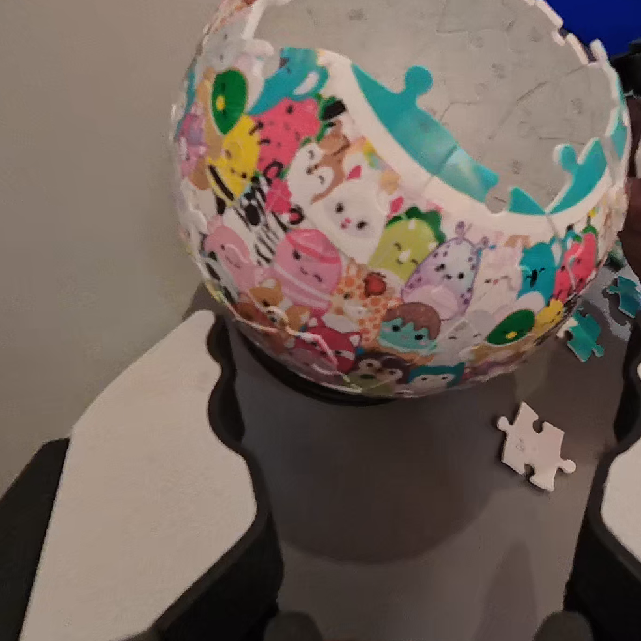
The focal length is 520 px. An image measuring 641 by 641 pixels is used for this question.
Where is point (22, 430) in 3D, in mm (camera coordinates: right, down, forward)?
(-82, 33, 174)

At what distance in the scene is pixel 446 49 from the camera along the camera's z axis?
121 mm

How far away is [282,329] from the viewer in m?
0.12

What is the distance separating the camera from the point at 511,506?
188 millimetres

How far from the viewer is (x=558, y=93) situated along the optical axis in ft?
0.39

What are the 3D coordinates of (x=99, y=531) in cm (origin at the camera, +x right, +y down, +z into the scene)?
(-2.8, 2.8, 7.6)

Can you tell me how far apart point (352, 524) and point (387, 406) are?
0.149 ft

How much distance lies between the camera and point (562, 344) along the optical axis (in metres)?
0.23

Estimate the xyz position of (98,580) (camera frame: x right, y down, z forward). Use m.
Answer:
(-0.025, 0.032, 0.070)

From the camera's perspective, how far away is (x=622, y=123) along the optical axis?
0.11 m

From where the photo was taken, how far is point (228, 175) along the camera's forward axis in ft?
0.37

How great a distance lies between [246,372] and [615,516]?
0.15 m

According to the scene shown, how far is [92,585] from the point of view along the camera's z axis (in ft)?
0.23

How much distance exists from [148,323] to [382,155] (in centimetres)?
12.8

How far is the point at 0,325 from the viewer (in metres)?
0.19
